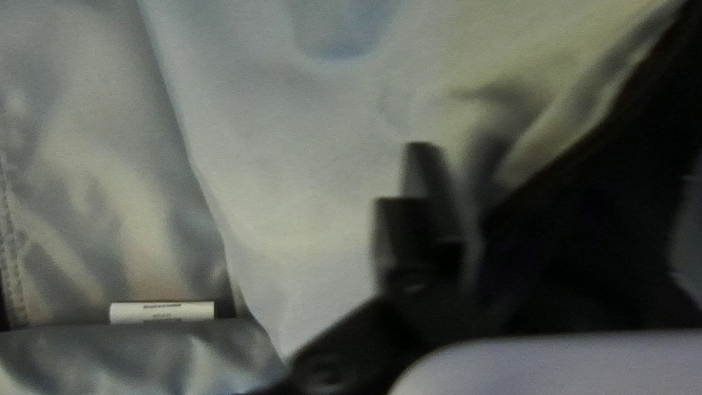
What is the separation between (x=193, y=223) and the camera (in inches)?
11.48

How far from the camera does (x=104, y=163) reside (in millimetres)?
291

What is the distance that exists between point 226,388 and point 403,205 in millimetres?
137

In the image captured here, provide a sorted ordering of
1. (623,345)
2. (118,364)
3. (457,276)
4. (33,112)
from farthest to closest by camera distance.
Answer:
(33,112) > (118,364) > (457,276) > (623,345)

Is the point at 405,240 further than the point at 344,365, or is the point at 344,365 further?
the point at 405,240

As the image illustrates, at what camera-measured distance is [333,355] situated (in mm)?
104

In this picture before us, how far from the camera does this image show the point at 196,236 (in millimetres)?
291

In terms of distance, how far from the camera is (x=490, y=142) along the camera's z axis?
177 mm

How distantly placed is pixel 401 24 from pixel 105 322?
0.580 feet

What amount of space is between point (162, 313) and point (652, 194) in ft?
0.651

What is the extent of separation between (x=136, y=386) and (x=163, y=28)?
5.12 inches

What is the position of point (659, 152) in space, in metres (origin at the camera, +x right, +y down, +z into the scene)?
(0.115, -0.017, 0.272)

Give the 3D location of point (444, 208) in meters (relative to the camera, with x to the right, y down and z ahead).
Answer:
(0.017, 0.002, 0.127)

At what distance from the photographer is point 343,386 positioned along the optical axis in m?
0.100

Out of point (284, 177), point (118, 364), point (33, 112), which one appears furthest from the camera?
point (33, 112)

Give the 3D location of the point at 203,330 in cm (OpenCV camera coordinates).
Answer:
(-5.9, 5.3, 27.4)

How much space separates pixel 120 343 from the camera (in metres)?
0.266

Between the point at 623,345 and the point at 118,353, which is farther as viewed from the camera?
the point at 118,353

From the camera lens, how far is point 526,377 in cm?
7.9

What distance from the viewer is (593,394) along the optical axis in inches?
3.06

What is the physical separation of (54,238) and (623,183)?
23.1 centimetres

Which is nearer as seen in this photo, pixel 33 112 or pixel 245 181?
pixel 245 181

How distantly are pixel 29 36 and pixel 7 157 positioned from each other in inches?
2.10
